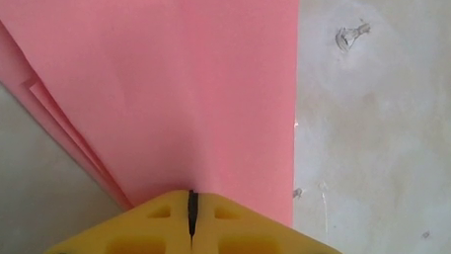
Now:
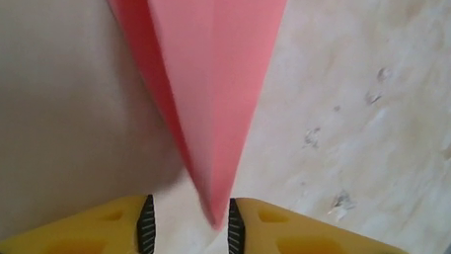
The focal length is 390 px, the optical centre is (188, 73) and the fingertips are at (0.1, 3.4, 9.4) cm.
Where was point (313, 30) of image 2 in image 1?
[362, 171]
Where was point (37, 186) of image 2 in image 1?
out of view
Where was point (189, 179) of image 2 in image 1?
out of view
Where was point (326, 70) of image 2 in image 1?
[395, 202]
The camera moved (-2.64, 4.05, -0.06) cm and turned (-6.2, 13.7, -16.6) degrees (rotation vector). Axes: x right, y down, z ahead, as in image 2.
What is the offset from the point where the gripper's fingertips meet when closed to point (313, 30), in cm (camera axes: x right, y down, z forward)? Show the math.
Same point in image 1: (362, 171)
Lens distortion: small
With the camera's turn undone = (362, 171) rotated by (6.2, -13.7, 16.6) degrees = (232, 151)
Disparity in y = 151 − 30 = 121 px
Pixels from centre = 151 − 73 = 78 px
Depth = (focal length × move down − pixels from centre × move ahead) / disparity = (390 × 4.05 − 78 × (-0.06)) / 121 = (1579.5 − (-4.68)) / 121 = 1584.18 / 121 = 13.1 cm
Right of the camera = (x − centre x) × depth / focal length = (313 − 188) × 13.1 / 390 = 4.2 cm
Down from the camera = (y − centre y) × depth / focal length = (30 − 73) × 13.1 / 390 = -1.4 cm
From the fingertips = (right, down, depth) − fingertips = (4.2, -1.4, 13.1) − (0.1, 3.4, 9.4) = (4.1, -4.8, 3.7) cm
Between the fingers? no
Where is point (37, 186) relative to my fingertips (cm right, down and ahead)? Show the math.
Same point in image 1: out of view, so can't triangulate
Depth by eye ≈ 8.7 cm
Right of the camera = (x − centre x) × depth / focal length = (37 − 188) × 8.7 / 390 = -3.4 cm
Down from the camera = (y − centre y) × depth / focal length = (186 − 73) × 8.7 / 390 = 2.5 cm
From the fingertips = (right, down, depth) − fingertips = (-3.4, 2.5, 8.7) − (0.1, 3.4, 9.4) = (-3.5, -0.9, -0.7) cm
Between the fingers? maybe
